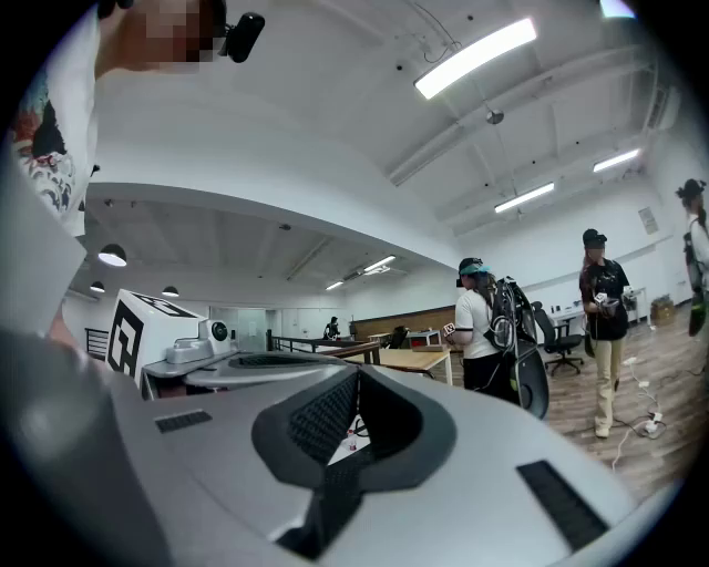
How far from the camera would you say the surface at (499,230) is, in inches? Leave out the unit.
139.5
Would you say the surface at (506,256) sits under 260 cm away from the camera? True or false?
False.
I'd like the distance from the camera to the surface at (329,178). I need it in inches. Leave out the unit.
67.6
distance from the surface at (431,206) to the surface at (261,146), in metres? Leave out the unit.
3.500
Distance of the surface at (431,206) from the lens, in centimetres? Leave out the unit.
348.1
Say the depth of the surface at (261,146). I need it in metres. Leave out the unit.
1.236
